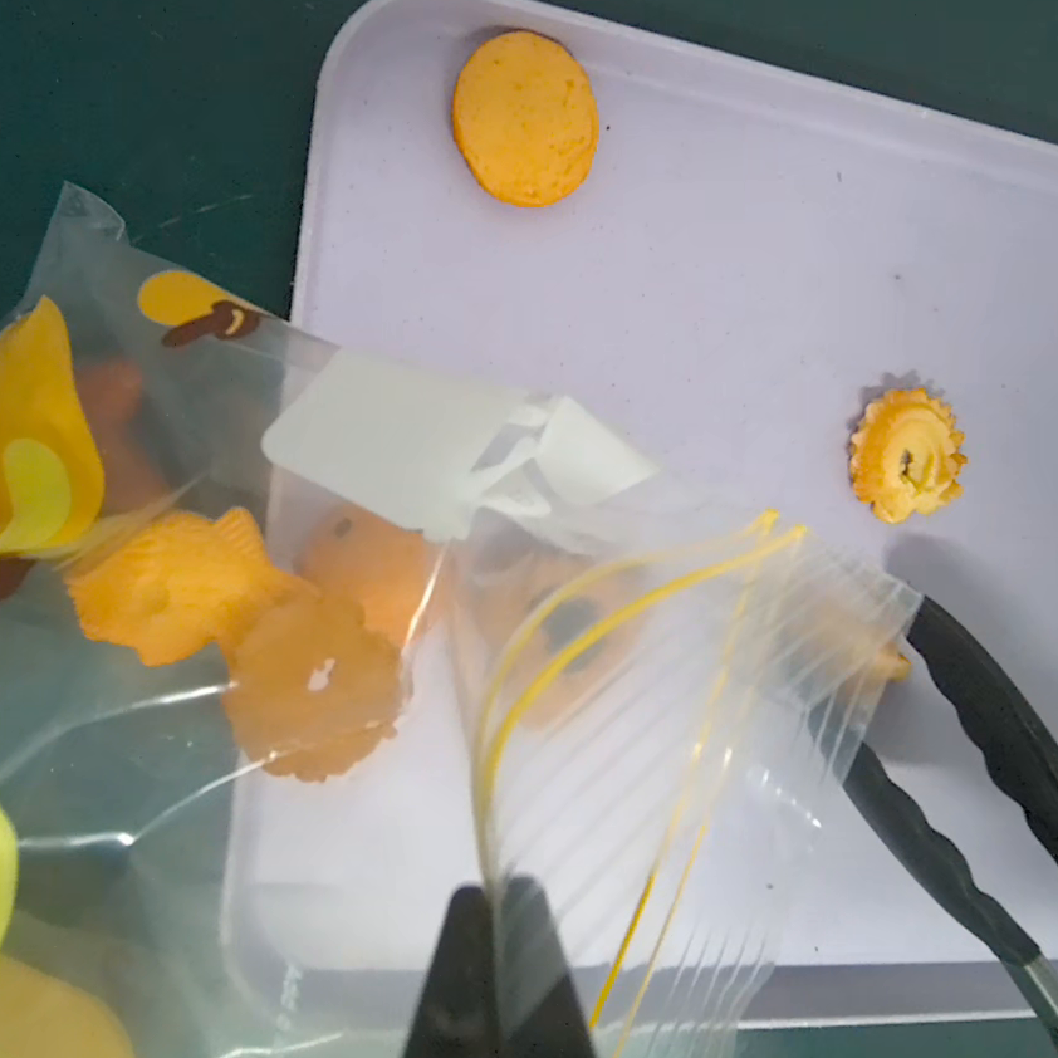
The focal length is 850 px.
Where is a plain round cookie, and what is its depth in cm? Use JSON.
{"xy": [524, 98], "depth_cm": 22.9}
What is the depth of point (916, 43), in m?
0.266
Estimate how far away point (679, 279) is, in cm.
25.0
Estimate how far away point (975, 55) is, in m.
0.271
